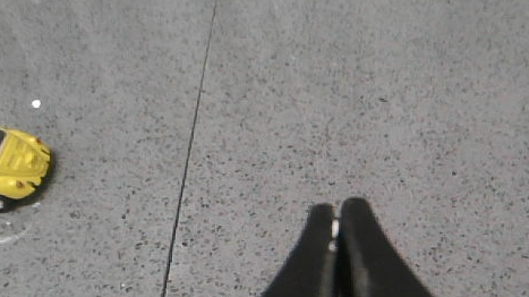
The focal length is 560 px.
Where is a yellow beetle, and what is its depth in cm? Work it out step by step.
Location: (13, 158)
Opposite edges: (13, 129), (13, 202)
Span in the image = 202 − 129 = 73 px
Physical span ≈ 4.3 cm
Depth = focal length × physical span / span in the image = 560 × 4.3 / 73 = 33.0 cm
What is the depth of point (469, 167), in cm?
32.1
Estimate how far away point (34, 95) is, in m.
0.39
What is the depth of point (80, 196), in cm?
31.6
